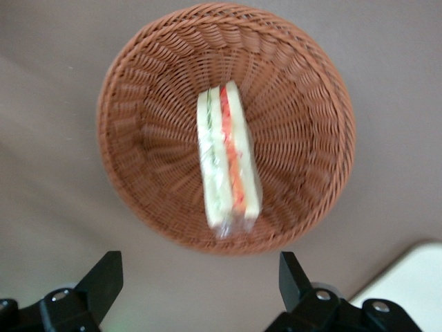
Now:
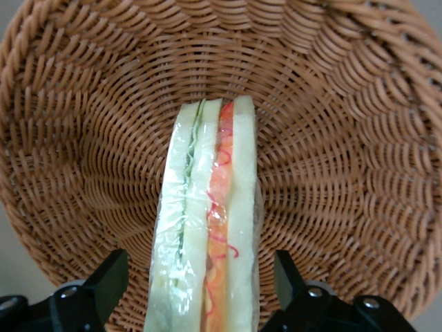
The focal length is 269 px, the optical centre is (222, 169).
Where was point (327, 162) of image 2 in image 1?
[285, 109]
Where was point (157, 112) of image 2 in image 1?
[185, 102]
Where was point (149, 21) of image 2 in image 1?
[173, 53]
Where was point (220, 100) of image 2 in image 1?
[218, 87]
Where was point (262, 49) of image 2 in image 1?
[235, 55]
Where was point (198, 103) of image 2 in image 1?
[207, 91]
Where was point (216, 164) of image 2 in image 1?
[223, 117]
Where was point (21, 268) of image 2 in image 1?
[110, 229]
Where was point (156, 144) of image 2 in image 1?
[187, 121]
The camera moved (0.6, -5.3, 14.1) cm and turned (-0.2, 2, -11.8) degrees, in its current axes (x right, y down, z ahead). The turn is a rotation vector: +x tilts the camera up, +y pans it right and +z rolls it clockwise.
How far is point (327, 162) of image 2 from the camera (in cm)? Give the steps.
In image 1: (285, 109)
Lens distortion: small
Corrected for the turn = (285, 109) rotated by (0.2, -2, 11.8) degrees = (286, 122)
Shift in x = 286 - 327 = -41 px
Pixels from centre = 286 - 222 = 64 px
Depth = (focal length · move right - pixels from centre · move ahead) / shift = (269 · 0.6 - 64 · 14.1) / (-41) = (161.4 - 902.4) / (-41) = -741 / (-41) = 18.1 cm
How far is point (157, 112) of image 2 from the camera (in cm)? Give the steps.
In image 1: (185, 102)
Lens distortion: small
Corrected for the turn = (185, 102) rotated by (0.2, -2, 11.8) degrees = (190, 94)
Shift in x = 190 - 157 = 33 px
Pixels from centre = 190 - 222 = -32 px
Depth = (focal length · move right - pixels from centre · move ahead) / shift = (269 · 0.6 - (-32) · 14.1) / 33 = (161.4 - (-451.2)) / 33 = 612.6 / 33 = 18.6 cm
